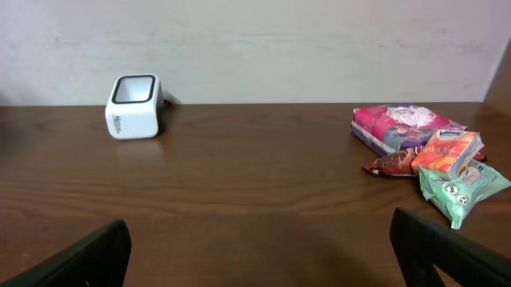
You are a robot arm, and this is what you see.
Is the tool tip left of the teal packet?
yes

How far forward until the jaws are level with the teal packet?
7.1 inches

